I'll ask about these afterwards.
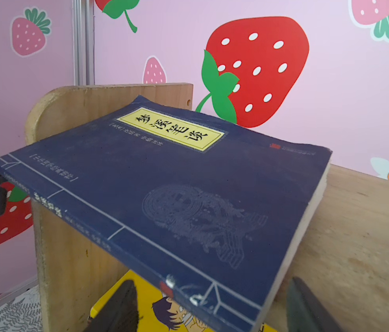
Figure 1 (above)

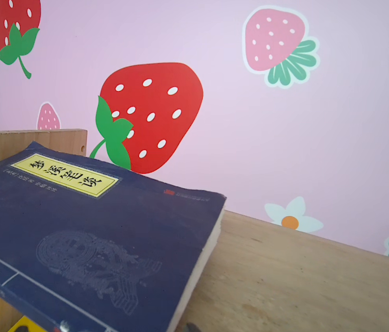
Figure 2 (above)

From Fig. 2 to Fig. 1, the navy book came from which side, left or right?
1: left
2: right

1

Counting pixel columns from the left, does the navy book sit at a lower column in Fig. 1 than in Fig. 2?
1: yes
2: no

2

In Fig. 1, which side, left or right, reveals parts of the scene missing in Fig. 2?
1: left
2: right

1

